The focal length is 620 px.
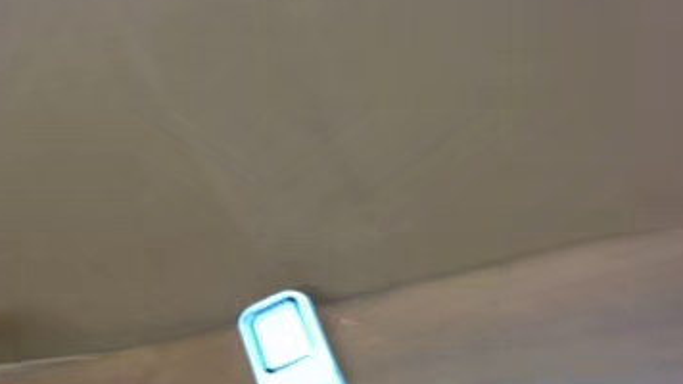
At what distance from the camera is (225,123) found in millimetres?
657

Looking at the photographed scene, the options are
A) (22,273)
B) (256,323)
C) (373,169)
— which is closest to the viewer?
(373,169)

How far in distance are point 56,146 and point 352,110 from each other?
0.337 metres

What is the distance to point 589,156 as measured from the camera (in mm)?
694

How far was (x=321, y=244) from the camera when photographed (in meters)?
0.785

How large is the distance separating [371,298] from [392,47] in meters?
0.366

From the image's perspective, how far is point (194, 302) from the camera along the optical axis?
2.832 ft

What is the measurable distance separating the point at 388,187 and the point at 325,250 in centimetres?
12.9

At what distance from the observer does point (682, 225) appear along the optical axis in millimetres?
759

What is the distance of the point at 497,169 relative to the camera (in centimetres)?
70.5

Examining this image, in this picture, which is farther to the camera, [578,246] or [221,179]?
[578,246]

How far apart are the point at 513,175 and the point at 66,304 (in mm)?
639

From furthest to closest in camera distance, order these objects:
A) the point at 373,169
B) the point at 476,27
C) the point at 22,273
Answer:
1. the point at 22,273
2. the point at 373,169
3. the point at 476,27

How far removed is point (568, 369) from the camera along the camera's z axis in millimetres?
683

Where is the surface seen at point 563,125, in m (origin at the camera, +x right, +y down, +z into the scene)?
(0.222, -0.067, 0.667)

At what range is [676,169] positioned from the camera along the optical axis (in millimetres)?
709

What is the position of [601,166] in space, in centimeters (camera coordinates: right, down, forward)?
(27.3, -2.7, 70.3)

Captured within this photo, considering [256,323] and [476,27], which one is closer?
[476,27]

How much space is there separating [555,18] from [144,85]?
39.6 cm

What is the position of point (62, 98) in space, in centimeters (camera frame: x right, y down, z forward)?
(-29.7, -10.0, 63.2)

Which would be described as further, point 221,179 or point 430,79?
point 221,179

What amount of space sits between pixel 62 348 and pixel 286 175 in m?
0.531

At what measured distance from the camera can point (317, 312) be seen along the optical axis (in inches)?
33.61
